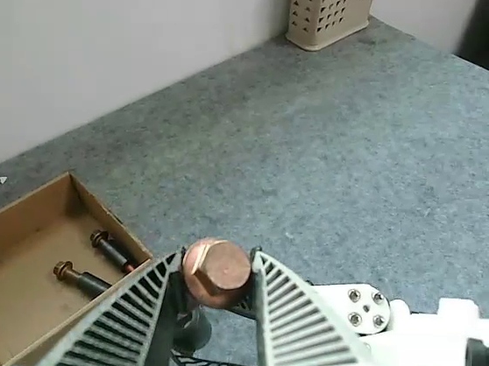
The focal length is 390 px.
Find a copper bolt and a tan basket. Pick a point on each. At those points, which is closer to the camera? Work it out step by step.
Copper bolt: at (217, 268), depth ≈ 11.5 cm
Tan basket: at (322, 20), depth ≈ 61.6 cm
Depths: 11.5 < 61.6
Closer to the camera: copper bolt
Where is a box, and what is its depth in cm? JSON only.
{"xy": [10, 307], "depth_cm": 37.4}
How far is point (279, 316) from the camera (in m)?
0.097
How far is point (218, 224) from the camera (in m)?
0.438
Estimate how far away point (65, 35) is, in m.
0.457
